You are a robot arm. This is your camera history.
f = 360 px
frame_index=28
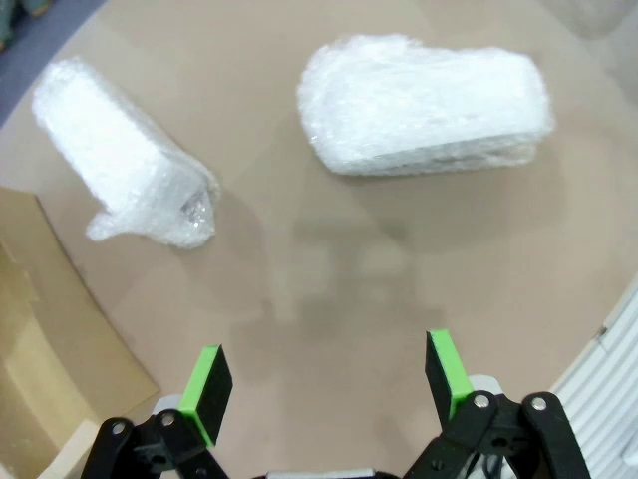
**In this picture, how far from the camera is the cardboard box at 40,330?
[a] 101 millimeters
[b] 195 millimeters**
b

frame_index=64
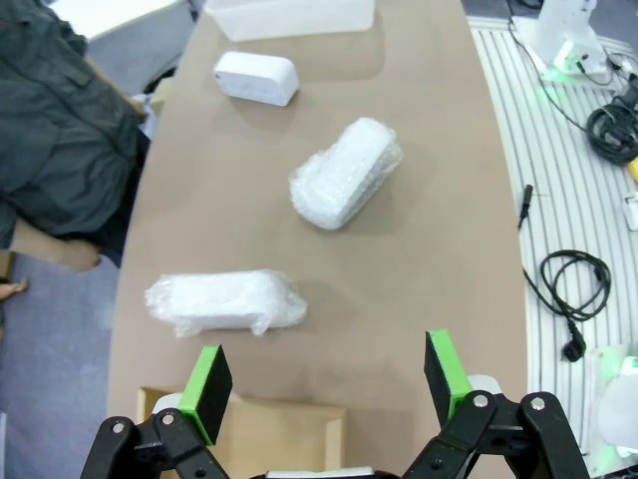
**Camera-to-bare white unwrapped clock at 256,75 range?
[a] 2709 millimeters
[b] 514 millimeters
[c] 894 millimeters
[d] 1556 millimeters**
b

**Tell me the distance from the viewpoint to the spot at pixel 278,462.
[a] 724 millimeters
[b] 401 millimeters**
b

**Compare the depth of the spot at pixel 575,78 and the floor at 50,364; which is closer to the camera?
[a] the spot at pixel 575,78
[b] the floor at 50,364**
a

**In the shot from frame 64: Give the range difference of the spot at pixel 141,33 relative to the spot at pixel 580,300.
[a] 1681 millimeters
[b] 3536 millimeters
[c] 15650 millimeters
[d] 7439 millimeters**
a

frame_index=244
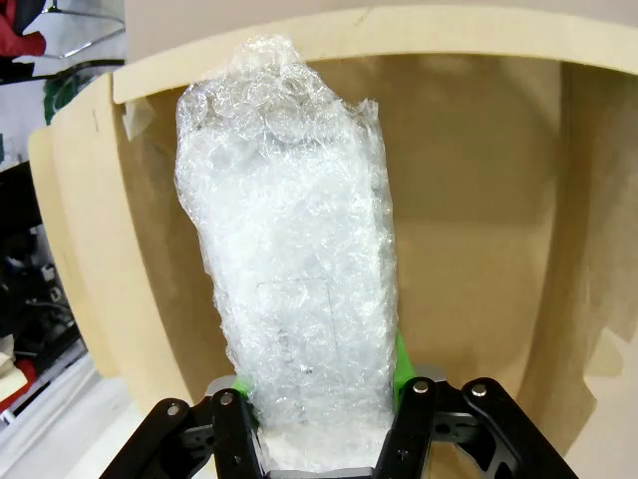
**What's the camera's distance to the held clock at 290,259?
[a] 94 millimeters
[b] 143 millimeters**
a

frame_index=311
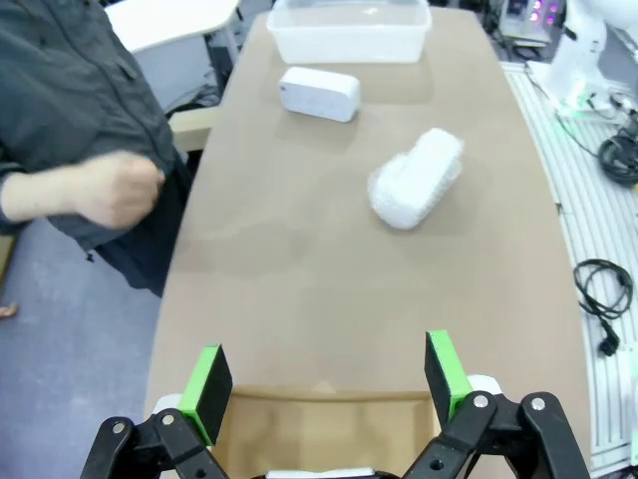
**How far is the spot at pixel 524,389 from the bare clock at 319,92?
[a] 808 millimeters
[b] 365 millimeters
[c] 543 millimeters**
c

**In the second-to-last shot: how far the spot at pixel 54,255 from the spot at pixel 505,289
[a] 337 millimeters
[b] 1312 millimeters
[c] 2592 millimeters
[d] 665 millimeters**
a

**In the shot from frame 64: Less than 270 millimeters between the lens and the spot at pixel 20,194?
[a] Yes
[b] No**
b

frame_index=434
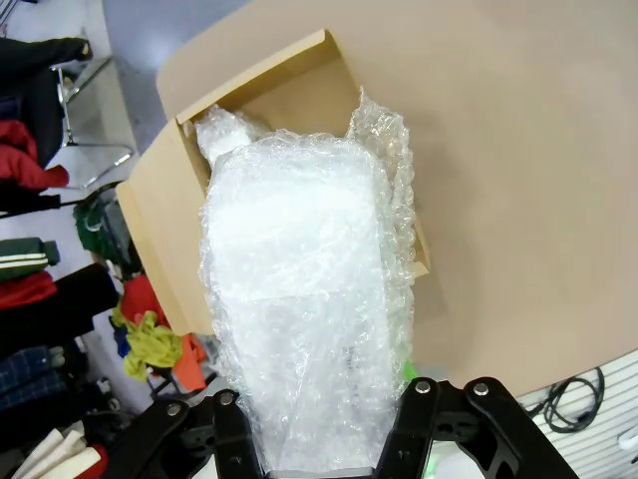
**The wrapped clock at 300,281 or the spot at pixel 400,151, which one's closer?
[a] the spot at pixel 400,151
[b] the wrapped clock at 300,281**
b

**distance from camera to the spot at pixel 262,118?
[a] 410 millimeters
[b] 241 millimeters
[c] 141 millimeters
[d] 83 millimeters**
a

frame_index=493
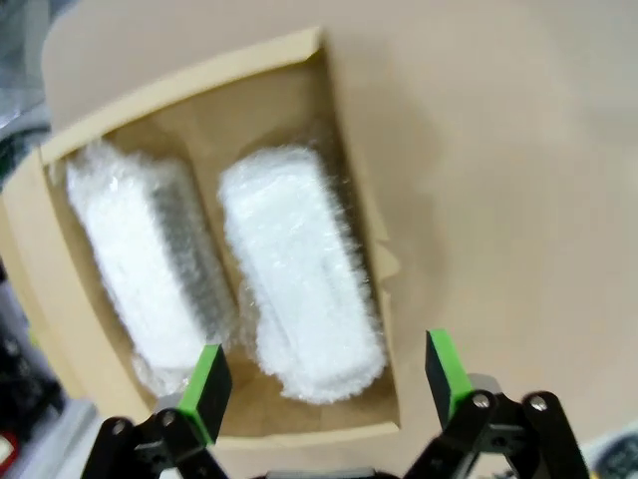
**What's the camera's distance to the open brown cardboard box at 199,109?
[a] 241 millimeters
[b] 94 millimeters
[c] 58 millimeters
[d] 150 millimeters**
a

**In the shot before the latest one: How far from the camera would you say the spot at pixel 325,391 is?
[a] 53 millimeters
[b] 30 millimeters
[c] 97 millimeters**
c

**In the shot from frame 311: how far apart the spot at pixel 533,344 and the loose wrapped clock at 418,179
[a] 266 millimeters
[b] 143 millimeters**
a

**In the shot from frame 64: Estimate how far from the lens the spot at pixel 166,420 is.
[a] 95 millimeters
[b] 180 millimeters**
a

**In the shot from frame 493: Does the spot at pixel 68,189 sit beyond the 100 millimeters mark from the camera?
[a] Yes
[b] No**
a

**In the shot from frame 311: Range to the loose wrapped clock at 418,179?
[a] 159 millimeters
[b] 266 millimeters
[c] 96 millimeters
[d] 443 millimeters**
d

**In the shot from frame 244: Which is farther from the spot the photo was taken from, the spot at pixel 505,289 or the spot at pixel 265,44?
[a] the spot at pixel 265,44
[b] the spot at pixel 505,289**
b

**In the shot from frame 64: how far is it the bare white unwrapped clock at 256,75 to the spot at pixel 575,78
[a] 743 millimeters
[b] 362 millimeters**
a

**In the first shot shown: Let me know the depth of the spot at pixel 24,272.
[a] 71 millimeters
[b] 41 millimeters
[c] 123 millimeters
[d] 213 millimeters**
d

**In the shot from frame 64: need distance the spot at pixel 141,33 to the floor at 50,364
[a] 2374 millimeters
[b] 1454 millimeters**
a

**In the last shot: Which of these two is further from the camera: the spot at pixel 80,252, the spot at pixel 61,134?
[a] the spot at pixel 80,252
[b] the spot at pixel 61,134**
a

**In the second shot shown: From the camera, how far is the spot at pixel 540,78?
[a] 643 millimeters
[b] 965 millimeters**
a

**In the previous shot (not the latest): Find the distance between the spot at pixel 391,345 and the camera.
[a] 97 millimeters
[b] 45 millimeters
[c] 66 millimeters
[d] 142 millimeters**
a

